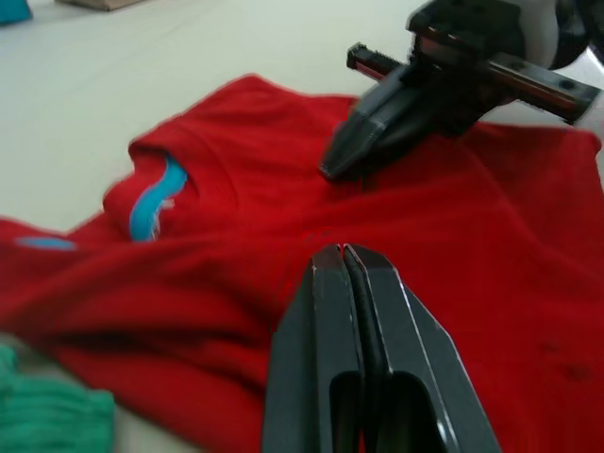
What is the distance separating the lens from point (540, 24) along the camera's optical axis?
0.158 metres

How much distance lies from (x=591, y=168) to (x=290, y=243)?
0.139m

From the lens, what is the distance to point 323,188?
16.5 cm

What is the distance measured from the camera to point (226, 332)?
115mm

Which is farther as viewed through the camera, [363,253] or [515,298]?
[515,298]

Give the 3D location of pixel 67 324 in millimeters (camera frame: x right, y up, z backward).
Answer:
(-73, -31, -116)

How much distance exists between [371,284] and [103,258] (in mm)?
93

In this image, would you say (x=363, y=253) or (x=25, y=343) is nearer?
(x=363, y=253)

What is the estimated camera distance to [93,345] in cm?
11.9

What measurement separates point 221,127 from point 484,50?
0.133 meters

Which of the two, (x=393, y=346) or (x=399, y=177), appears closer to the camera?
(x=393, y=346)

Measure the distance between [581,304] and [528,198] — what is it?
0.053 m

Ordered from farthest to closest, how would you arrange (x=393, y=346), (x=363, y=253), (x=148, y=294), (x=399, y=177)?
1. (x=399, y=177)
2. (x=148, y=294)
3. (x=363, y=253)
4. (x=393, y=346)

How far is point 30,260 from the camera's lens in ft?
0.425

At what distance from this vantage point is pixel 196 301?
4.58 inches

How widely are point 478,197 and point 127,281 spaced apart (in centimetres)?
13.3

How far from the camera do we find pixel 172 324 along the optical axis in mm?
114

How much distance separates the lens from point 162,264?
0.120 m

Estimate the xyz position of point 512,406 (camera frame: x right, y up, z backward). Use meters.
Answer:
(0.053, -0.045, -0.093)

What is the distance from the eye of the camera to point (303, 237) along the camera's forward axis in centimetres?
13.5

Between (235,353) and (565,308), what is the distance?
10.3cm

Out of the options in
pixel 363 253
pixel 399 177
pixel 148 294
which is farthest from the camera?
pixel 399 177

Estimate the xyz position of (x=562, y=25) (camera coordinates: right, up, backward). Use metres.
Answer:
(0.119, 0.092, -0.167)
